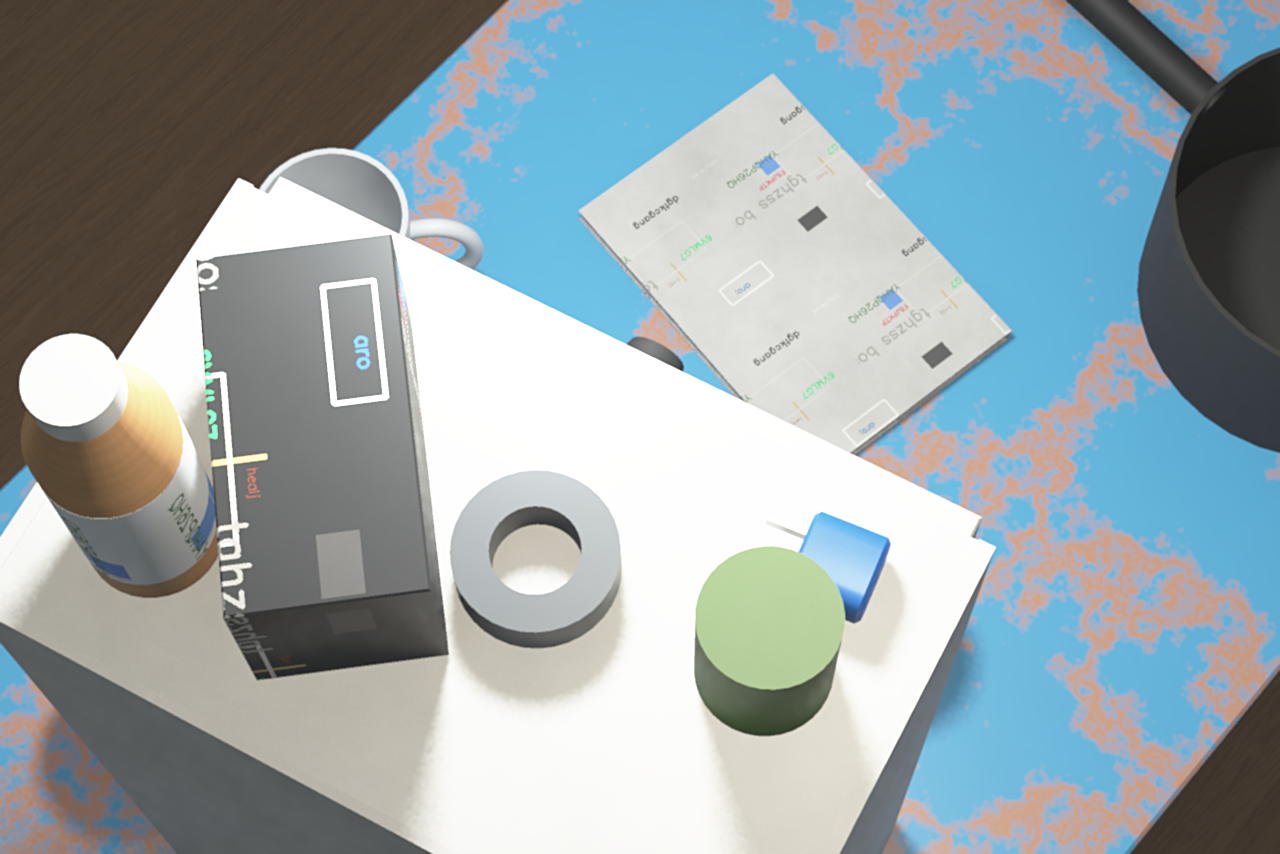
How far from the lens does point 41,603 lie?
2.884 ft

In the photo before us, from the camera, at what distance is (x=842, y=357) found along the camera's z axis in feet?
4.548

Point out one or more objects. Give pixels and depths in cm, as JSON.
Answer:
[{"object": "bottle", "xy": [117, 467], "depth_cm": 78.3}, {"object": "plug", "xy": [843, 556], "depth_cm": 86.2}]

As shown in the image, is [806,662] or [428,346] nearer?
[806,662]

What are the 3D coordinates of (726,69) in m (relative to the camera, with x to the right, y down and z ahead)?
(0.050, -0.208, 1.467)

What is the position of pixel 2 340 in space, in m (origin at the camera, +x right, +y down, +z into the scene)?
(-0.561, -0.076, 2.217)

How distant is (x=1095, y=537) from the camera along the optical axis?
135.7 cm

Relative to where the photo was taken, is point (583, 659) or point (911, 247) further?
point (911, 247)

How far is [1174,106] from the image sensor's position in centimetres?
145.5

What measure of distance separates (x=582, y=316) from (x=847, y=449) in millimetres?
168

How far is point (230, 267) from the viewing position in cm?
84.7

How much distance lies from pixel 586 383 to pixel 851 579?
12.4 centimetres

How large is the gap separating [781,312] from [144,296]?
0.984 meters

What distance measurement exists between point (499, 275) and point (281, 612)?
63.3 cm

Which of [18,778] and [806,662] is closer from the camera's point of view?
[806,662]

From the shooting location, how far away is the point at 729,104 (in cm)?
144.6

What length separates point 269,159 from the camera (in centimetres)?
228.2

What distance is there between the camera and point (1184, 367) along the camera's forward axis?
4.466 ft
